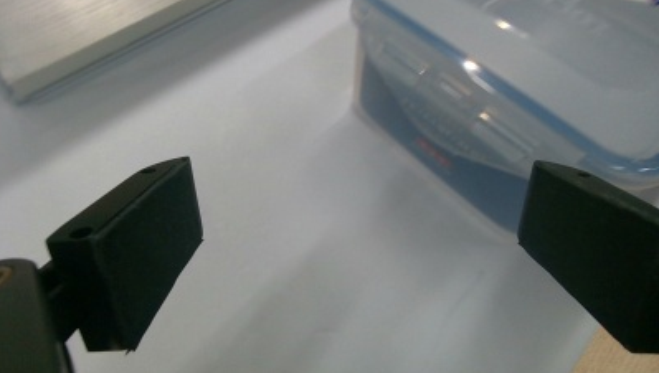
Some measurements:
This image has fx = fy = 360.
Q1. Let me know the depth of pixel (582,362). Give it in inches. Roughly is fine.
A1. 5 inches

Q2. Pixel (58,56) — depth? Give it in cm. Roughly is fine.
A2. 18 centimetres

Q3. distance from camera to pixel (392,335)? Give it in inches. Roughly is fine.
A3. 5 inches

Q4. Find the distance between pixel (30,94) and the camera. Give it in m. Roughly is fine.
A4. 0.18 metres

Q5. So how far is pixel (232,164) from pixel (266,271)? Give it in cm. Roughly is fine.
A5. 6 centimetres

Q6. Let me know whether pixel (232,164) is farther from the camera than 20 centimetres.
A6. No

